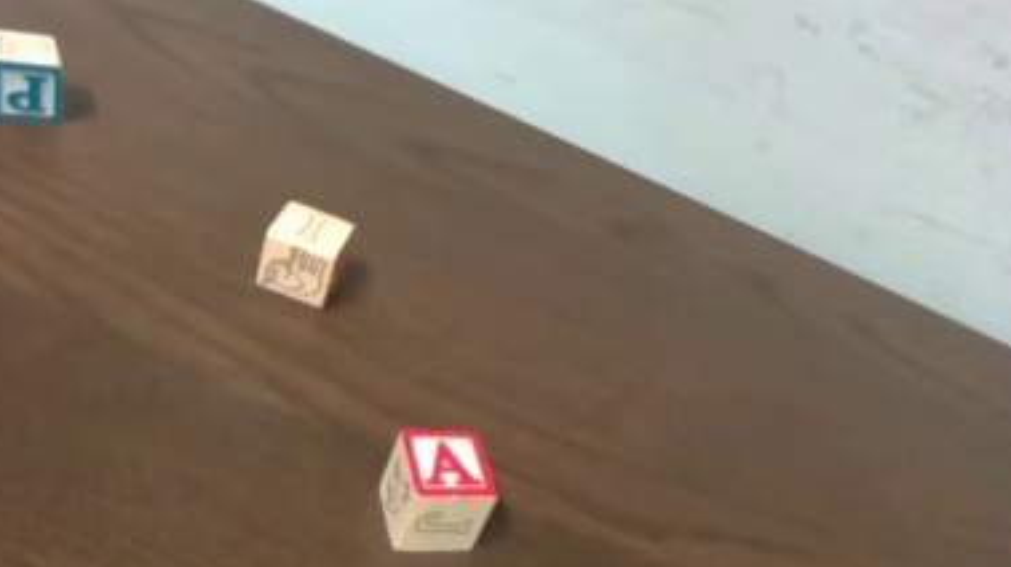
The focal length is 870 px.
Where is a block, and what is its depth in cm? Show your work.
Location: (439, 480)
Opposite edges: (438, 429), (438, 549)
Size in pixels = 549 - 429 = 120 px
Real size ≈ 4.1 cm
Depth = focal length · real size / size in pixels = 870 · 4.1 / 120 = 29.7 cm
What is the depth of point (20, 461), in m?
0.27
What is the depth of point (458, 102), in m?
0.59
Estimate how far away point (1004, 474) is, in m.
0.48
